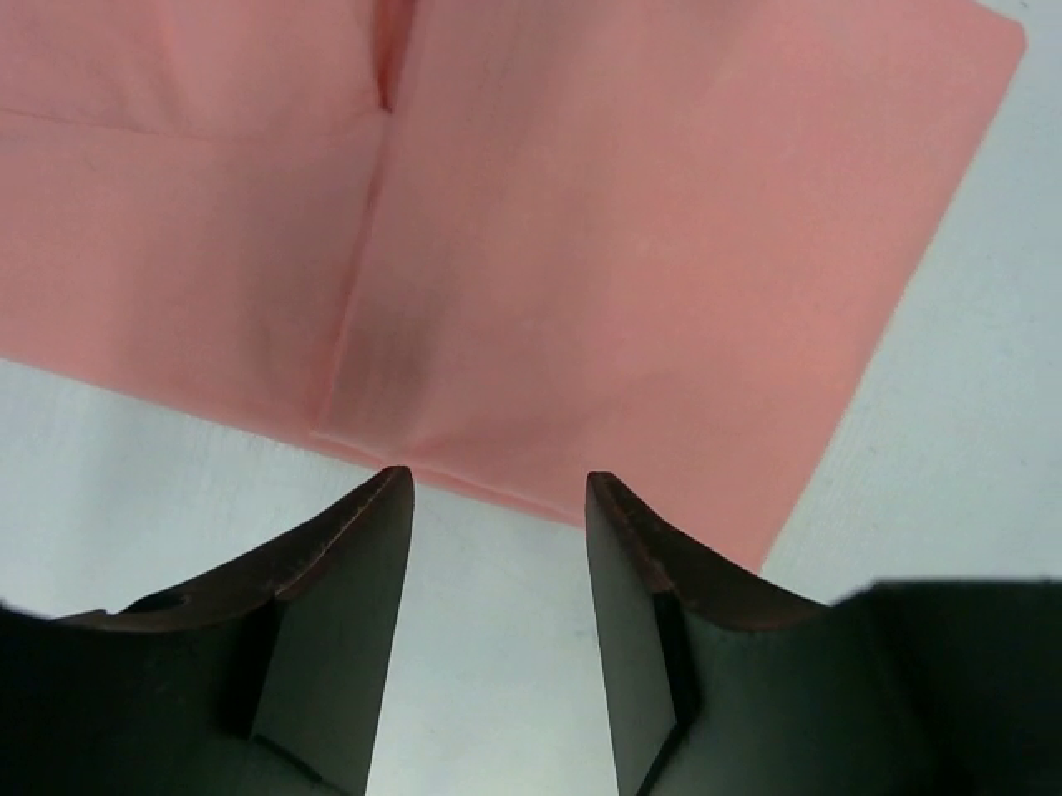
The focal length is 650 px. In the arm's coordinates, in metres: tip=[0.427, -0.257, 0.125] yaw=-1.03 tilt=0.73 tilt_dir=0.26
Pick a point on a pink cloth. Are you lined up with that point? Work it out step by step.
Pink cloth: at (628, 232)
Where the gripper would land if lowered straight down: (450, 408)
Gap right in the picture ~ 0.062 m
Gap up in the picture ~ 0.063 m
Picture right, in the arm's axes = (cos(yaw), sin(yaw)) = (cos(-1.03), sin(-1.03)) = (0.515, -0.857)
Picture up, in the arm's axes = (-sin(yaw), cos(yaw)) = (0.857, 0.515)
Move = gap right * picture right + gap up * picture up = 0.062 * (0.515, -0.857) + 0.063 * (0.857, 0.515) = (0.086, -0.021) m
Target = tip + move = (0.427, -0.257) + (0.086, -0.021) = (0.513, -0.278) m
Length of the move = sqrt(0.086**2 + (-0.021)**2) = 0.089 m
Lined up (within 0.02 m)? 0.089 >= 0.02, so no
